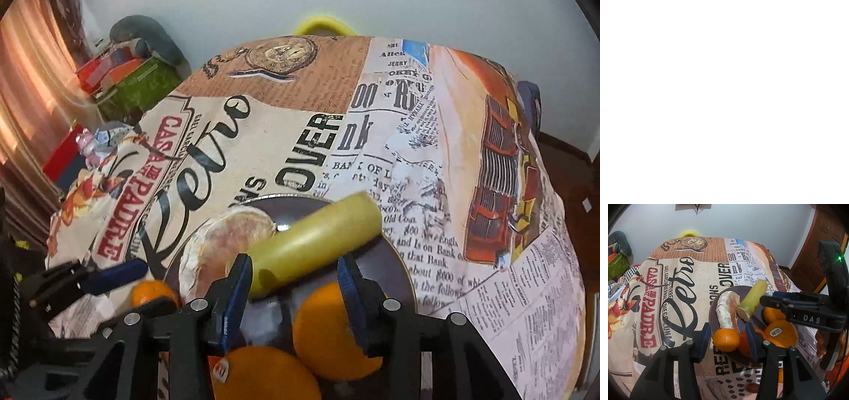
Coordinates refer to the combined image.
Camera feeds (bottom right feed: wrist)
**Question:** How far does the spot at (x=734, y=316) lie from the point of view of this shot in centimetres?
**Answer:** 17.0 centimeters or so.

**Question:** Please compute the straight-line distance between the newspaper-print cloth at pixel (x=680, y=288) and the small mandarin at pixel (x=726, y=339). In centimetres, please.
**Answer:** I get 16.8 centimeters.

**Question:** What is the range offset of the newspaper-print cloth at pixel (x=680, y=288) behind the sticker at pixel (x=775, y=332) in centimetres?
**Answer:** About 7.6 centimeters.

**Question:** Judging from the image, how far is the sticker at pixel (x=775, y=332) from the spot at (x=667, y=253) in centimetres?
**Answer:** Roughly 41.1 centimeters in a straight line.

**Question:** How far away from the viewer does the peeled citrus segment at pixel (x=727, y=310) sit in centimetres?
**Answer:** It's 15.9 centimeters away.

